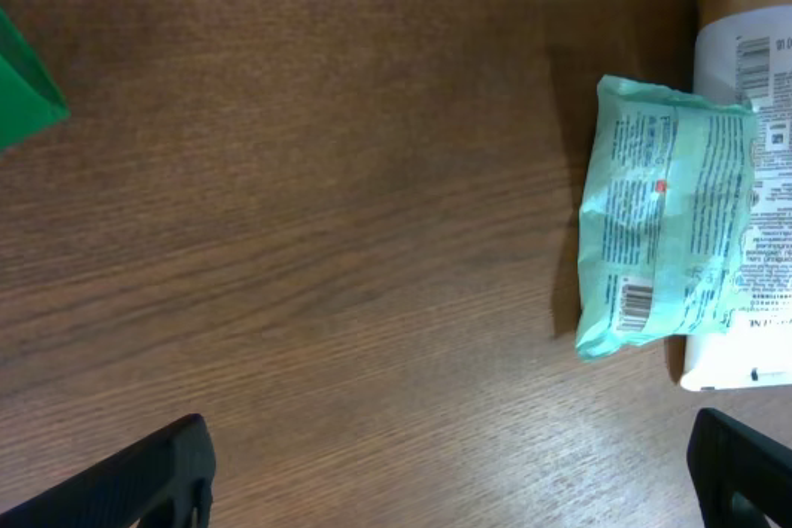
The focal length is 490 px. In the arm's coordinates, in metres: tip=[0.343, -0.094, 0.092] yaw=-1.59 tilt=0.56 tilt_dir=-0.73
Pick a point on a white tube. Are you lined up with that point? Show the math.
White tube: at (758, 66)
Spot straight below the gripper: (351, 341)
Offset right in the image ≈ 0.177 m
Offset up in the image ≈ 0.122 m
Image right, in the arm's axes = (cos(yaw), sin(yaw)) = (cos(-1.59), sin(-1.59)) = (-0.019, -1.000)
Image up, in the arm's axes = (-sin(yaw), cos(yaw)) = (1.000, -0.019)
Move = offset right * image right + offset up * image up = 0.177 * (-0.019, -1.000) + 0.122 * (1.000, -0.019) = (0.119, -0.179) m
Goal = tip + move = (0.343, -0.094) + (0.119, -0.179) = (0.462, -0.273) m
Length of the move = sqrt(0.119^2 + (-0.179)^2) = 0.215 m
Lined up (within 0.02 m)? 0.215 >= 0.02, so no
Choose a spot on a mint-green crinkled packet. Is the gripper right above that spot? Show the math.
Mint-green crinkled packet: at (669, 185)
Spot straight below the gripper: (351, 341)
Offset right in the image ≈ 0.132 m
Offset up in the image ≈ 0.067 m
Image right, in the arm's axes = (cos(yaw), sin(yaw)) = (cos(-1.59), sin(-1.59)) = (-0.019, -1.000)
Image up, in the arm's axes = (-sin(yaw), cos(yaw)) = (1.000, -0.019)
Move = offset right * image right + offset up * image up = 0.132 * (-0.019, -1.000) + 0.067 * (1.000, -0.019) = (0.064, -0.133) m
Goal = tip + move = (0.343, -0.094) + (0.064, -0.133) = (0.407, -0.227) m
Length of the move = sqrt(0.064^2 + (-0.133)^2) = 0.148 m
Lined up (within 0.02 m)? 0.148 >= 0.02, so no
